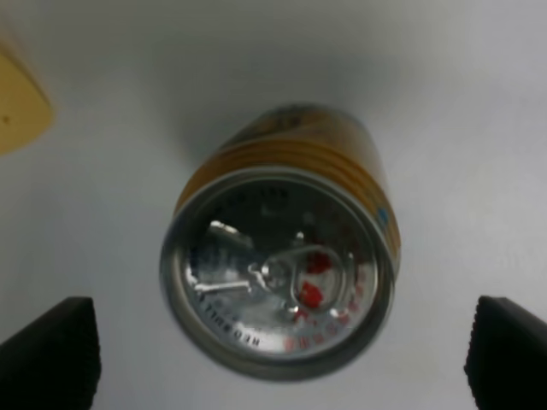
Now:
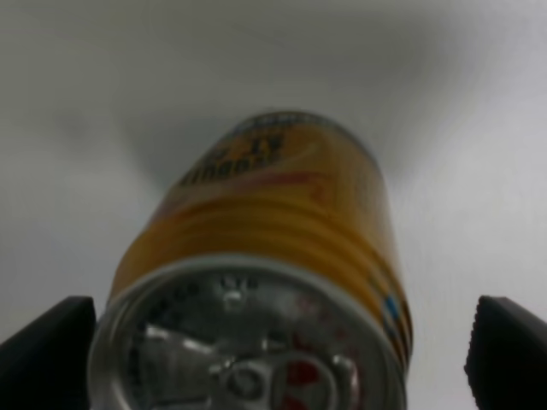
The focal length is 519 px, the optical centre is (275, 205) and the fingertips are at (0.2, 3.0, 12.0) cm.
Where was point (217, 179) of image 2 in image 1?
[252, 139]
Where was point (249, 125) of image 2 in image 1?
[274, 112]
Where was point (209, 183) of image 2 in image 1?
[246, 141]
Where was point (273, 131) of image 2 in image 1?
[292, 114]
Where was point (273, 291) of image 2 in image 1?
[299, 198]
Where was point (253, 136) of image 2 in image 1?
[277, 117]
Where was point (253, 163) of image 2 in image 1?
[278, 130]
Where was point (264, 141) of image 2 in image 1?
[285, 120]
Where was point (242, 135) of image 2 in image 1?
[268, 117]
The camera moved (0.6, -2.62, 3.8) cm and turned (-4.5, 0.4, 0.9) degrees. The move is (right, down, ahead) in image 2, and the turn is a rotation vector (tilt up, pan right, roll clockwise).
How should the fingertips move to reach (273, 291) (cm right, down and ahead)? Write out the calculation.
In image 1: (299, 198)
Lens distortion: small
With the camera's turn undone = (299, 198) rotated by (4.5, -0.4, -0.9) degrees = (295, 157)
Disparity in y = 157 − 291 = -134 px
Pixels from centre = 157 − 205 = -48 px
Depth = (focal length × move down − pixels from centre × move ahead) ÷ disparity = (519 × (-2.62) − (-48) × 3.8) ÷ (-134) = (-1359.78 − (-182.4)) ÷ (-134) = -1177.38 ÷ (-134) = 8.8 cm
Right of the camera = (x − centre x) × depth ÷ focal length = (273 − 275) × 8.8 ÷ 519 = 0.0 cm
Down from the camera = (y − centre y) × depth ÷ focal length = (291 − 205) × 8.8 ÷ 519 = 1.5 cm
From the fingertips = (right, down, depth) − fingertips = (0.0, 1.5, 8.8) − (0.2, 3.0, 12.0) = (-0.2, -1.5, -3.2) cm
Between the fingers? no
